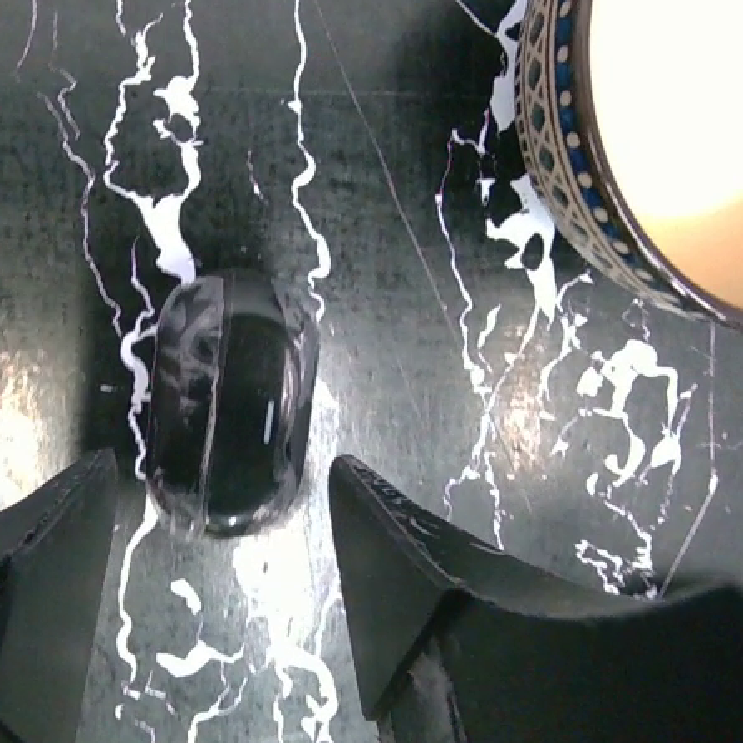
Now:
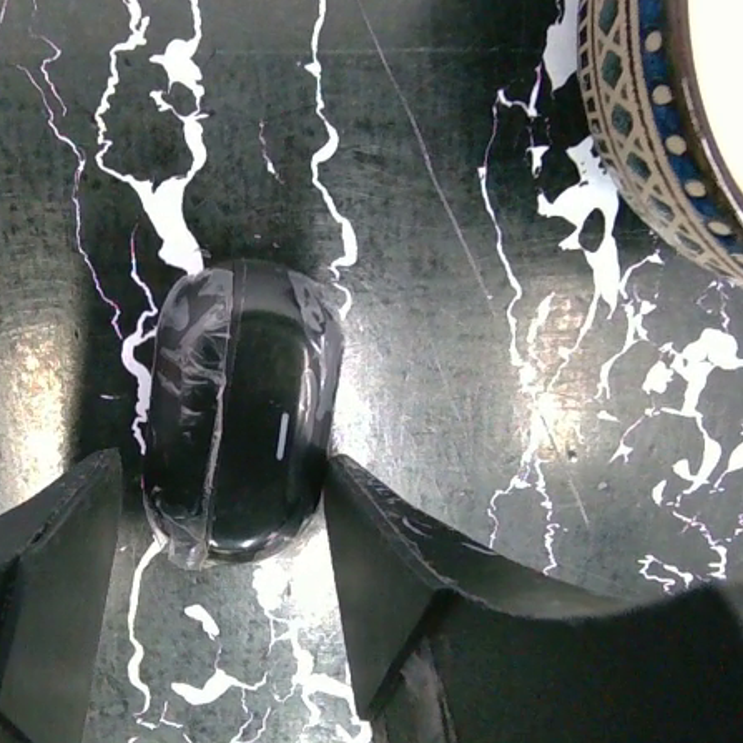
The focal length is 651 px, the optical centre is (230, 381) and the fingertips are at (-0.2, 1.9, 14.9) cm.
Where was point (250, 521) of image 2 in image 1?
[240, 498]
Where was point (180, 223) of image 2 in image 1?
[176, 235]
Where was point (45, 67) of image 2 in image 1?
[62, 96]
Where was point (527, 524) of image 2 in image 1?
[478, 510]
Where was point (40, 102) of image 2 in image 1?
[56, 126]
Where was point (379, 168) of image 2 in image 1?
[350, 193]
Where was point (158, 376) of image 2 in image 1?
[159, 370]
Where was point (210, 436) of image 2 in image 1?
[206, 423]
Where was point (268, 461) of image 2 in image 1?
[256, 444]
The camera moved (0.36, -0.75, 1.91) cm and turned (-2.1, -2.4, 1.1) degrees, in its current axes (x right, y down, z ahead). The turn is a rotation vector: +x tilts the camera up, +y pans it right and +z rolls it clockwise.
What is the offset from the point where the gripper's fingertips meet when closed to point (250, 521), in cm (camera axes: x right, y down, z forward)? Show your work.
Same point in image 1: (240, 498)
Lens distortion: small
Corrected for the turn = (240, 498) rotated by (2.1, 2.4, -1.1) degrees = (269, 473)
Shift in y = 473 - 521 = -48 px
Pixels from centre = 473 - 381 = 92 px
Depth = (focal length * move down - pixels from centre * move ahead) / shift = (651 * (-0.75) - 92 * 1.91) / (-48) = (-488.25 - 175.72) / (-48) = -663.97 / (-48) = 13.8 cm
Right of the camera = (x - centre x) * depth / focal length = (250 - 230) * 13.8 / 651 = 0.4 cm
Down from the camera = (y - centre y) * depth / focal length = (521 - 381) * 13.8 / 651 = 3.0 cm
Offset = (right, down, depth) - fingertips = (0.4, 3.0, 13.8) - (-0.2, 1.9, 14.9) = (0.6, 1.1, -1.1) cm
Between the fingers? yes
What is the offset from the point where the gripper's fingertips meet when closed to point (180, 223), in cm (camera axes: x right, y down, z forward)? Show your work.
Same point in image 1: (176, 235)
Lens distortion: small
Corrected for the turn = (176, 235) rotated by (2.1, 2.4, -1.1) degrees = (200, 211)
Shift in x = 200 - 180 = 20 px
Pixels from centre = 200 - 230 = -30 px
Depth = (focal length * move right - pixels from centre * move ahead) / shift = (651 * 0.36 - (-30) * 1.91) / 20 = (234.36 - (-57.3)) / 20 = 291.66 / 20 = 14.6 cm
Right of the camera = (x - centre x) * depth / focal length = (180 - 230) * 14.6 / 651 = -1.1 cm
Down from the camera = (y - centre y) * depth / focal length = (223 - 381) * 14.6 / 651 = -3.5 cm
Offset = (right, down, depth) - fingertips = (-1.1, -3.5, 14.6) - (-0.2, 1.9, 14.9) = (-0.9, -5.4, -0.3) cm
Between the fingers? no
